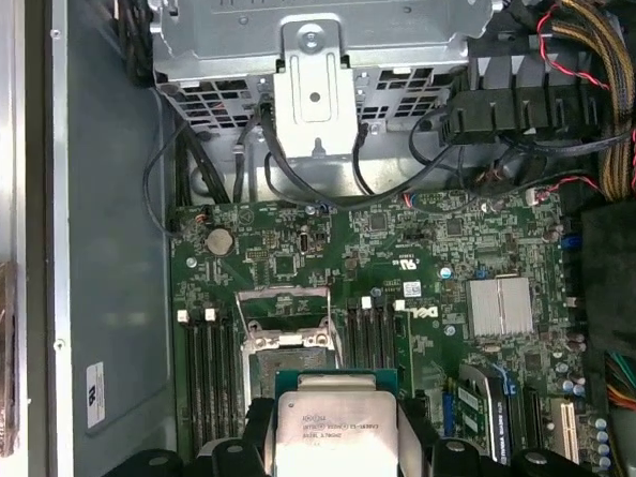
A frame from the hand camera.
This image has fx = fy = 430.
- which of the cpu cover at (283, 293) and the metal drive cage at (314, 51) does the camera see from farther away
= cpu cover
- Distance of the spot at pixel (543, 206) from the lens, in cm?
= 33
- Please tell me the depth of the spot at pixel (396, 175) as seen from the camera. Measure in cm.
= 35
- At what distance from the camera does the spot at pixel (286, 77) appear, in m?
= 0.26
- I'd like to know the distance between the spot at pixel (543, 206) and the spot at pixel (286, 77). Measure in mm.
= 220
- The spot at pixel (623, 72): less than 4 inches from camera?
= No
